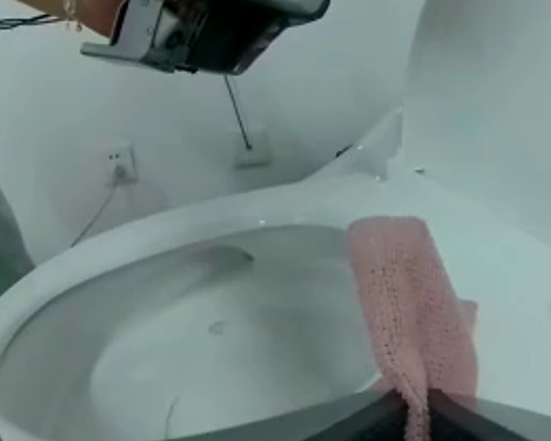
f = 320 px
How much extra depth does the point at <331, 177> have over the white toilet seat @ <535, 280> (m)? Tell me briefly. Roughly 0.255 m.
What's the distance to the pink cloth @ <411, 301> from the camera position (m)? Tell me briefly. It's 0.106 m away.
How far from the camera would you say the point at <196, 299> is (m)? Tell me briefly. The point at <196, 299> sits about 0.390 m away.
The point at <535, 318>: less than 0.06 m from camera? no
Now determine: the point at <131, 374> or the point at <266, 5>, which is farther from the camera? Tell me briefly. It's the point at <131, 374>.
